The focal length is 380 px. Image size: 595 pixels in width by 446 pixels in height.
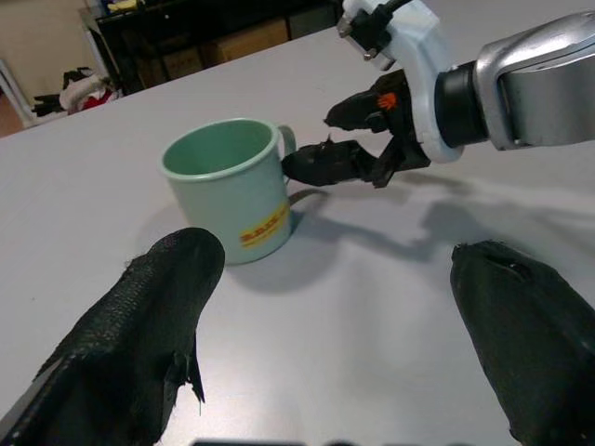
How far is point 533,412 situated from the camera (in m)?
0.071

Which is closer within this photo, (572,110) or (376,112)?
(572,110)

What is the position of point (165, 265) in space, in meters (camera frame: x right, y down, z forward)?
(-0.028, 0.008, 0.077)

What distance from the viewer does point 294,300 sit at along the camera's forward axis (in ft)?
0.797

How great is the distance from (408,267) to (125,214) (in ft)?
0.812

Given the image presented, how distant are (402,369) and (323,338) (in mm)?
47

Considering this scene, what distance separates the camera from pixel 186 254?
0.085 metres

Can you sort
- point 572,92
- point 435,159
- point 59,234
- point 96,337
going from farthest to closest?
point 59,234, point 435,159, point 572,92, point 96,337

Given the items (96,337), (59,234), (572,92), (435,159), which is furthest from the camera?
(59,234)

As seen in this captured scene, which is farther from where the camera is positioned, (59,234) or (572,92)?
(59,234)

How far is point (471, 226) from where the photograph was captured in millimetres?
274

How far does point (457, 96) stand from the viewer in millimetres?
213

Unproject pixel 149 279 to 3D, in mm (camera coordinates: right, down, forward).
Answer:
(-29, 10, 72)

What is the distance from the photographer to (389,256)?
10.34 inches

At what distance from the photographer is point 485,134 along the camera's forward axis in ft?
0.718

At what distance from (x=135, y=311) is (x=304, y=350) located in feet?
0.541

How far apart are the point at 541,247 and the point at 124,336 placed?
0.268 metres

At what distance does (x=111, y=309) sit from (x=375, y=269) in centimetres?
20.9

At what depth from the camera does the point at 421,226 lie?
0.280 meters

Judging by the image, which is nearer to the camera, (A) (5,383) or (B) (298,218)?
(A) (5,383)

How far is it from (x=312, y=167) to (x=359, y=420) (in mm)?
170

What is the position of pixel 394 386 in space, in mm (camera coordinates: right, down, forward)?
(48, 84, 196)

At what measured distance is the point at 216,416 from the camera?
193 mm
